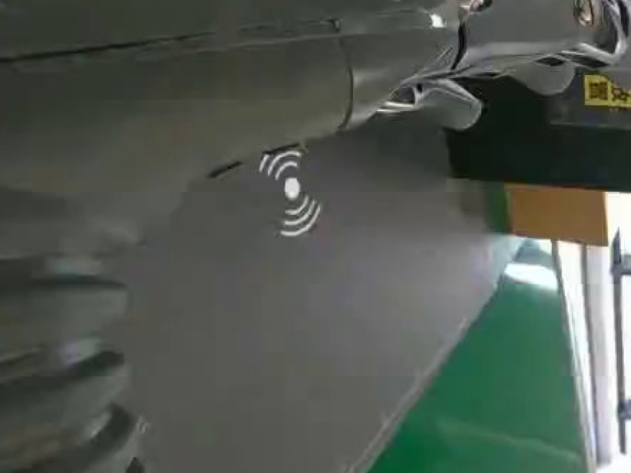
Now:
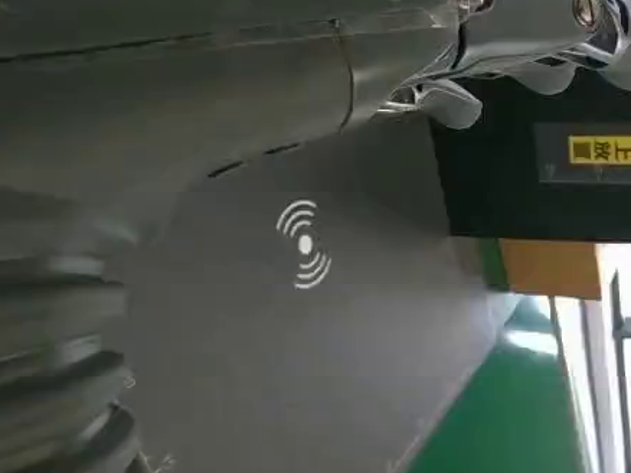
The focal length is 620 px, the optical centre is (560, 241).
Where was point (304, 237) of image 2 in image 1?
[291, 180]
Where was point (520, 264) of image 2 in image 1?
[525, 209]
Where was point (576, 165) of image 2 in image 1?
[591, 107]
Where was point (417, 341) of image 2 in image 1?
[415, 288]
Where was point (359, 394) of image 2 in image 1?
[354, 345]
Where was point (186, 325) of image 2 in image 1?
[161, 278]
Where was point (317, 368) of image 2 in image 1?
[309, 320]
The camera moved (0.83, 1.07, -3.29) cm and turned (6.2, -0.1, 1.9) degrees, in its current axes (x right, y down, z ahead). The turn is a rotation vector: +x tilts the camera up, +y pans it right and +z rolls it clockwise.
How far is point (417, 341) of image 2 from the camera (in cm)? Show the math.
Match in image 1: (415, 288)
Lens distortion: small
With the camera's turn undone = (415, 288) rotated by (-6.2, 0.1, -1.9) degrees = (417, 361)
Shift in y = 361 - 341 = 20 px
Pixels from centre = 361 - 241 = 120 px
Depth = (focal length * move down - pixels from centre * move ahead) / shift = (620 * 1.07 - 120 * (-3.29)) / 20 = (663.4 - (-394.8)) / 20 = 1058.2 / 20 = 52.9 cm
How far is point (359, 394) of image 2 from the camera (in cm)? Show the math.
Match in image 1: (354, 345)
Lens distortion: small
With the camera's turn undone = (354, 345) rotated by (-6.2, 0.1, -1.9) degrees = (355, 422)
Shift in y = 422 - 394 = 28 px
Pixels from centre = 422 - 241 = 181 px
Depth = (focal length * move down - pixels from centre * move ahead) / shift = (620 * 1.07 - 181 * (-3.29)) / 28 = (663.4 - (-595.49)) / 28 = 1258.89 / 28 = 45.0 cm
